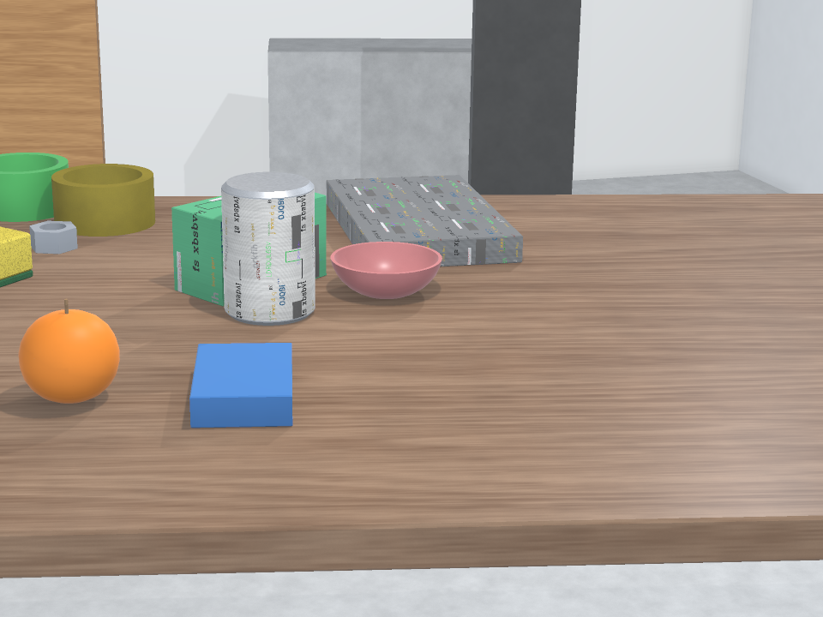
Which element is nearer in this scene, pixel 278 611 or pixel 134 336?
pixel 134 336

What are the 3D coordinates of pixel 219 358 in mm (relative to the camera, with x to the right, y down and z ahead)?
(-136, 36, 1085)

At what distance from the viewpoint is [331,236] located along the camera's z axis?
146.7 centimetres

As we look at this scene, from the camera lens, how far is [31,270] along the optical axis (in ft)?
4.371

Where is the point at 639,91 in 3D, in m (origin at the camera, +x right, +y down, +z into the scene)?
(0.813, -0.774, 5.442)

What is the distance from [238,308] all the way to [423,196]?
34.8cm

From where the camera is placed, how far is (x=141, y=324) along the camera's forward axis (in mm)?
1221

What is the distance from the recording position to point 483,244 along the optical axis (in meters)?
1.381

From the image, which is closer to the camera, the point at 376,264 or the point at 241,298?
the point at 241,298

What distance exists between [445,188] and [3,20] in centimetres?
268.2

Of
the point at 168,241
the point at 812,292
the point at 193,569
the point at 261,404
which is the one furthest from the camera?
the point at 168,241

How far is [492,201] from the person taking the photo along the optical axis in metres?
1.602

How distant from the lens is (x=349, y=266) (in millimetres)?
1324

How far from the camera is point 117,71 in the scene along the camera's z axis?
191.52 inches

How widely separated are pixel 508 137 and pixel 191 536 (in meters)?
3.077

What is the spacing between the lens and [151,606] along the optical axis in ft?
8.480

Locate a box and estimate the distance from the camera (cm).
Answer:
[242, 386], 103.6 cm

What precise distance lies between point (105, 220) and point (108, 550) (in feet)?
2.038
